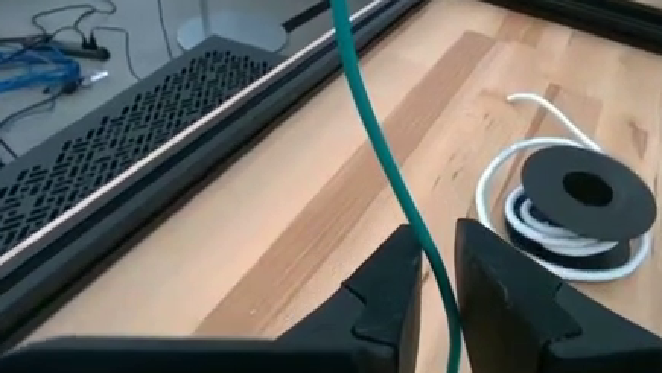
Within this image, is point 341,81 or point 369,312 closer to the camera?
point 369,312

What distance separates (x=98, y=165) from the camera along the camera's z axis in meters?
0.546

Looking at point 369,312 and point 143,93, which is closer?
point 369,312

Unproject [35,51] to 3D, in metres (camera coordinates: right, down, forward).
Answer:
(-0.975, -0.455, 1.754)

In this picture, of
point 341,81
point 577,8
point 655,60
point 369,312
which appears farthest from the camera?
point 577,8

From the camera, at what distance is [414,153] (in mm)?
299

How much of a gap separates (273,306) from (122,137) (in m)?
0.428

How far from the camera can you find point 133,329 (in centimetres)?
21.2

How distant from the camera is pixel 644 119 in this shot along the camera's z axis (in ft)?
1.117

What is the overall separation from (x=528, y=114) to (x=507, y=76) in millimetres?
51

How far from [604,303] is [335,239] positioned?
0.134 meters

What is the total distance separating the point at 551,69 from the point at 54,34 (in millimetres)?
1926

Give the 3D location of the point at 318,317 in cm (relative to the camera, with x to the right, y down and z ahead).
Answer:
(-0.1, 1.7, 6.5)

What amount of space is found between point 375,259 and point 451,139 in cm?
24.2

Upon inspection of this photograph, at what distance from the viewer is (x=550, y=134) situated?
0.320 metres

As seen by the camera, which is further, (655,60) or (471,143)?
(655,60)

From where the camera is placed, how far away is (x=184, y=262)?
236 mm

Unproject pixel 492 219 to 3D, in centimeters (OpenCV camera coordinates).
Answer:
(8.8, 1.8, 25.9)

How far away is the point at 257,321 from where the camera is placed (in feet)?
0.707

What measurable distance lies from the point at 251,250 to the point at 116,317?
6.1 centimetres

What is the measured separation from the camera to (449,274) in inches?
9.27

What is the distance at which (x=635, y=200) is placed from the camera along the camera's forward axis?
22.7 centimetres

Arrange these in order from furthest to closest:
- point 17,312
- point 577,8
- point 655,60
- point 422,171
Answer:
1. point 577,8
2. point 655,60
3. point 422,171
4. point 17,312
